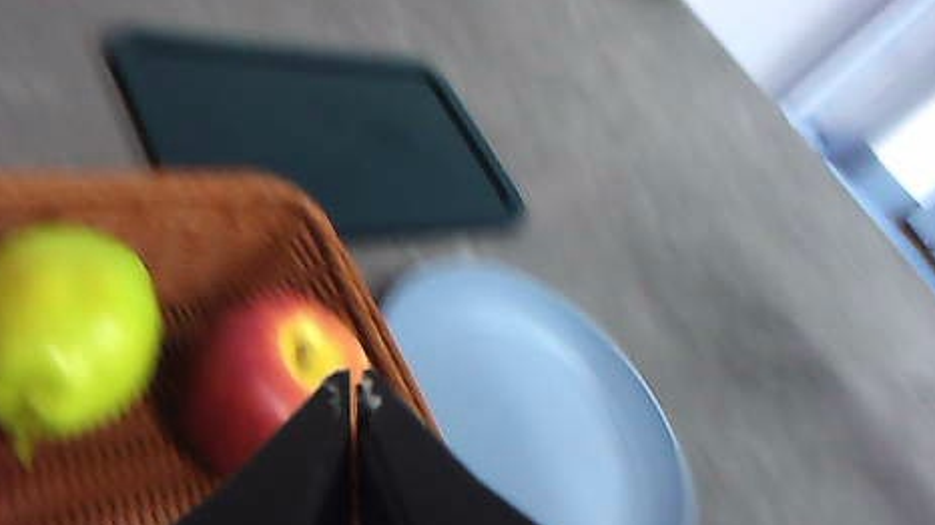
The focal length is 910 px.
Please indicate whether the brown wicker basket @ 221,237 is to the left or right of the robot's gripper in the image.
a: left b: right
a: left
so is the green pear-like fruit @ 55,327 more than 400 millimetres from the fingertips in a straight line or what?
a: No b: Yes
a: No
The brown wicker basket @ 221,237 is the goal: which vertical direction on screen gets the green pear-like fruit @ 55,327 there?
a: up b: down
a: up
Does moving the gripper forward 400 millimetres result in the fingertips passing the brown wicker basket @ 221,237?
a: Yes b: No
a: Yes
